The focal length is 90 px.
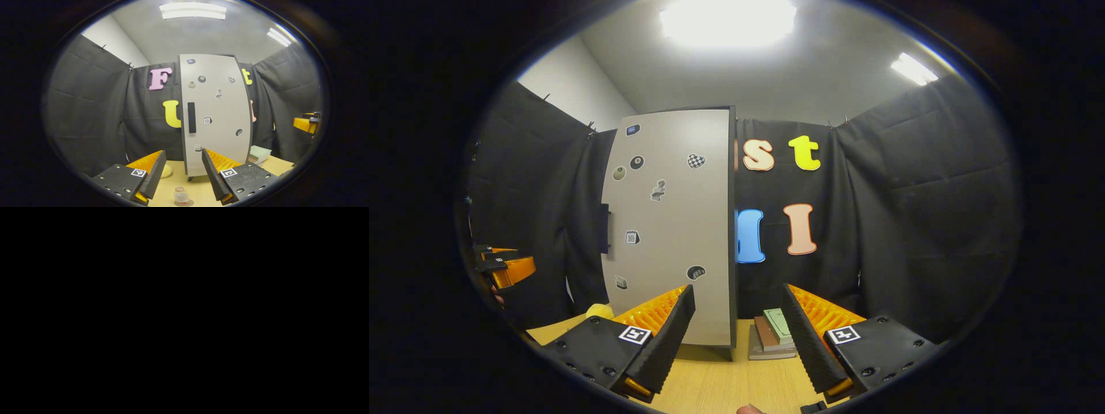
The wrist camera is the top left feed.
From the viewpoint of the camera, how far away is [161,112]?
1013 millimetres

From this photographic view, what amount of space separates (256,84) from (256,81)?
0.227ft

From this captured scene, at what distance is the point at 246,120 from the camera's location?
0.43 meters

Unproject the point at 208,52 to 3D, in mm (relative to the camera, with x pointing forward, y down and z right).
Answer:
(2151, -1680, 695)

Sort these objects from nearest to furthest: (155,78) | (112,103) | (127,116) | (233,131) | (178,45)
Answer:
(233,131), (112,103), (127,116), (155,78), (178,45)

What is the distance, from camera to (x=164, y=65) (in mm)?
1194

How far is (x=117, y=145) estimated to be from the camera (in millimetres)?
739

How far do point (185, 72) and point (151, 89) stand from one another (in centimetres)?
69.6

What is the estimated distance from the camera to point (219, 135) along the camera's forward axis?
44.1 centimetres

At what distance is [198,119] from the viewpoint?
47.0 cm

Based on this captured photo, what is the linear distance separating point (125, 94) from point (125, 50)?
129.2 centimetres

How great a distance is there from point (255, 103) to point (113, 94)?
71.59 inches

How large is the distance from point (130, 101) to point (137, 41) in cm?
193.9

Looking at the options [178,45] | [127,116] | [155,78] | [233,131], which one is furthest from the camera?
[178,45]

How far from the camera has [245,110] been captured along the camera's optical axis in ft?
1.44

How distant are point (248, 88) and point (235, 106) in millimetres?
908

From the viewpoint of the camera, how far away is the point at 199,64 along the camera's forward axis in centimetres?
52.3

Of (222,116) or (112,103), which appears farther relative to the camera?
(112,103)

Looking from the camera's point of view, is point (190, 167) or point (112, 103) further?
point (112, 103)

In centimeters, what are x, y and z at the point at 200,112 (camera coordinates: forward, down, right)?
(47.4, 4.4, 8.6)

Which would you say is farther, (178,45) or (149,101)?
(178,45)

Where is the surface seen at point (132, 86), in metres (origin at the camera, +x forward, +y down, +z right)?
(1.099, -0.290, -0.716)

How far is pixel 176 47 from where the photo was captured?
2.00 metres
